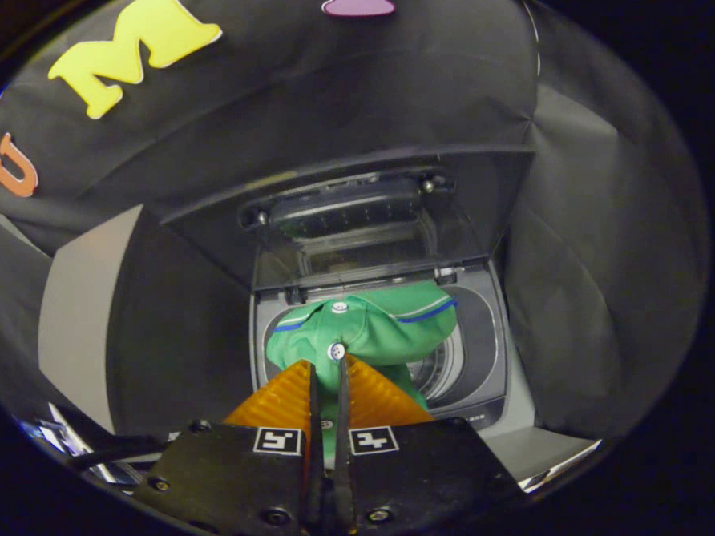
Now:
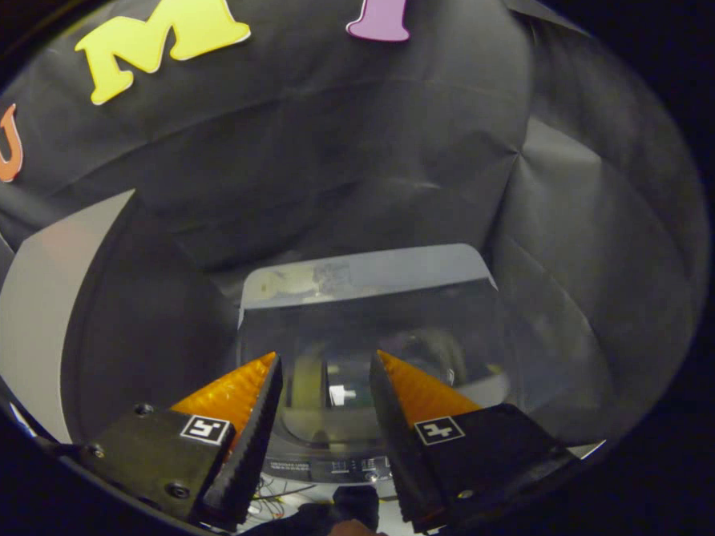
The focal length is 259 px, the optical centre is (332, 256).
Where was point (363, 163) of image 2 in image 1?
[373, 133]
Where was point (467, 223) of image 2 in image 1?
[486, 188]
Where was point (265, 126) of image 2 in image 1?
[266, 111]
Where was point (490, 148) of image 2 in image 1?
[500, 115]
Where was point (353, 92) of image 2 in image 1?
[348, 67]
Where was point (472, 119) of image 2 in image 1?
[477, 86]
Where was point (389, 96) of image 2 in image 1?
[386, 67]
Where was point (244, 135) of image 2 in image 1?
[246, 122]
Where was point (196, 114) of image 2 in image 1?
[195, 111]
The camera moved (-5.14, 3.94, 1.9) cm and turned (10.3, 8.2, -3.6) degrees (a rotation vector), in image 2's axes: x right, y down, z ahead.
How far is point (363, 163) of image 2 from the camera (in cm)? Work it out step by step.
Match in image 1: (373, 133)
Lens distortion: too large to triangulate
Depth ≈ 68.8 cm
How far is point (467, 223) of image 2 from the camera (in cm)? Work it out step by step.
Match in image 1: (486, 188)
Lens distortion: too large to triangulate
Depth ≈ 70.0 cm
